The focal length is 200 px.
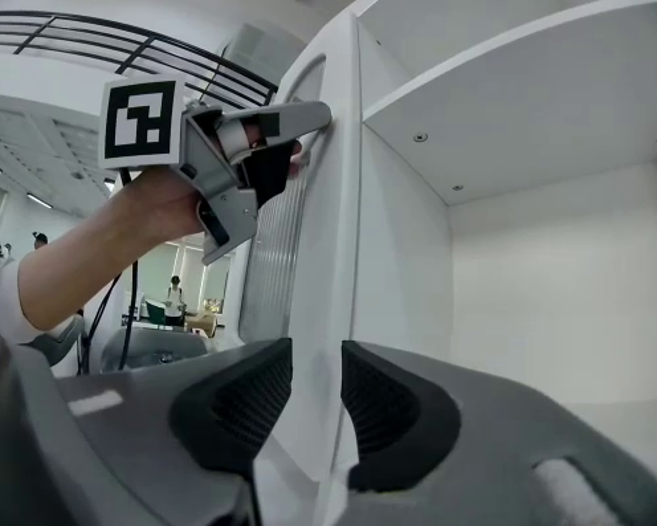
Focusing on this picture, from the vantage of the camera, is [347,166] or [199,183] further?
[347,166]

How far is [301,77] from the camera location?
311mm

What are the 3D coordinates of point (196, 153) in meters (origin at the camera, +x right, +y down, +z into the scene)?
(-0.089, -0.073, 0.108)

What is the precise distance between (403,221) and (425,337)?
13.3 centimetres

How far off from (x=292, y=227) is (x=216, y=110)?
0.13 metres

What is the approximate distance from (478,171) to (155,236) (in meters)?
0.35

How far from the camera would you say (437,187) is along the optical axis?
9.99 inches

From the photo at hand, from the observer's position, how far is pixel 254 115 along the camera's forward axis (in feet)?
0.41

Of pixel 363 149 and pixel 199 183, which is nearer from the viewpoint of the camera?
pixel 199 183

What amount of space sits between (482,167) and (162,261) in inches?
243.30

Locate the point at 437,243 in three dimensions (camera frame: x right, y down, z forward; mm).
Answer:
(147, -25, 251)

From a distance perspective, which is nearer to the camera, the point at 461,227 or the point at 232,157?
the point at 232,157

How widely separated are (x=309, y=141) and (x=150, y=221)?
0.18m

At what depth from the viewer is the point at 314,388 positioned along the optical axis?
0.14m

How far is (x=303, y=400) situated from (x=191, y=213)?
0.18 meters

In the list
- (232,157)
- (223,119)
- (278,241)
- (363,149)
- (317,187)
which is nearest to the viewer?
(223,119)

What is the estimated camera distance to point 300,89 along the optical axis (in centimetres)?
30.8

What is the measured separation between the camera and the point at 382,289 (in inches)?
6.28

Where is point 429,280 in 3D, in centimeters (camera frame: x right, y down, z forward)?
(12.0, 2.1, 22.5)

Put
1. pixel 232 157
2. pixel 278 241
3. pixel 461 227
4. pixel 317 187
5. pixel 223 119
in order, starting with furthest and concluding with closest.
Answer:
1. pixel 461 227
2. pixel 278 241
3. pixel 317 187
4. pixel 232 157
5. pixel 223 119

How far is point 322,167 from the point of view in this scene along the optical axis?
177 millimetres

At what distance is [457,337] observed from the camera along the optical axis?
0.887 feet

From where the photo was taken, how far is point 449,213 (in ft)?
0.98
